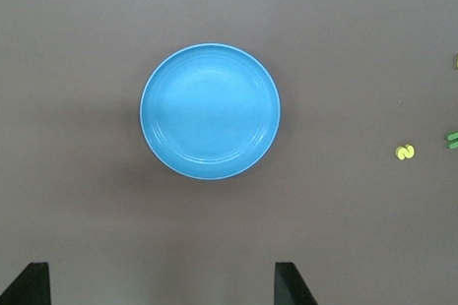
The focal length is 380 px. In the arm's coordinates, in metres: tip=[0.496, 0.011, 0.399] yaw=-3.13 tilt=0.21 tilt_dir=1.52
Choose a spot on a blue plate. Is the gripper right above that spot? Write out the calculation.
Blue plate: at (210, 112)
Where the gripper would land: (182, 88)
Error right in the image ≈ 0.039 m
Error up in the image ≈ -0.036 m
Image right, in the arm's axes = (cos(yaw), sin(yaw)) = (cos(-3.13), sin(-3.13)) = (-1.000, -0.012)
Image up, in the arm's axes = (-sin(yaw), cos(yaw)) = (0.012, -1.000)
Move = error right × image right + error up × image up = 0.039 × (-1.000, -0.012) + (-0.036) × (0.012, -1.000) = (-0.039, 0.036) m
New position = tip + move = (0.496, 0.011) + (-0.039, 0.036) = (0.457, 0.047) m
Distance to move = √((-0.039)² + 0.036²) = 0.053 m
Lined up (within 0.02 m)? 0.053 ≥ 0.02, so no
